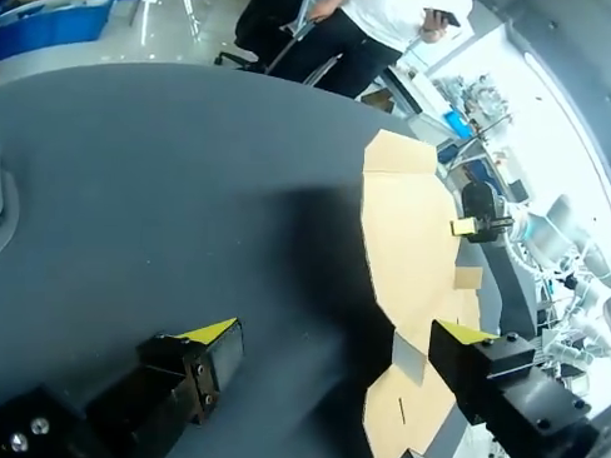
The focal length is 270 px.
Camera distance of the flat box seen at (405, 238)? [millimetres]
Roughly 268 mm.

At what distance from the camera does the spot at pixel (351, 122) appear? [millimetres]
Close to 510 mm.

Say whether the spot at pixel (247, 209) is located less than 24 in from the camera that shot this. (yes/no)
yes

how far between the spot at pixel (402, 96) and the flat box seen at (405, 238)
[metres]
It's about 1.258 m.

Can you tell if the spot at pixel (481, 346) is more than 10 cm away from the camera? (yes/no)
no

